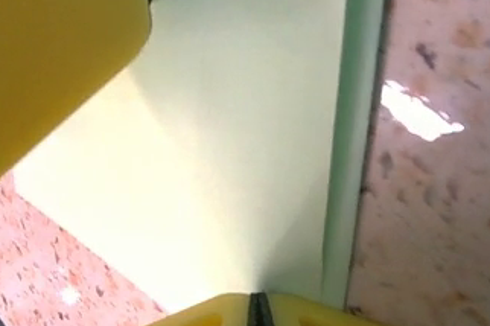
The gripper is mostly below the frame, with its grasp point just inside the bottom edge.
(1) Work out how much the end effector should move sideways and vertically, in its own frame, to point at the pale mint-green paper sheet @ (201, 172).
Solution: 1.0 centimetres to the left; 2.0 centimetres up
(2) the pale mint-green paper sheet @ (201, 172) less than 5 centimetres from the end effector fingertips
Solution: yes
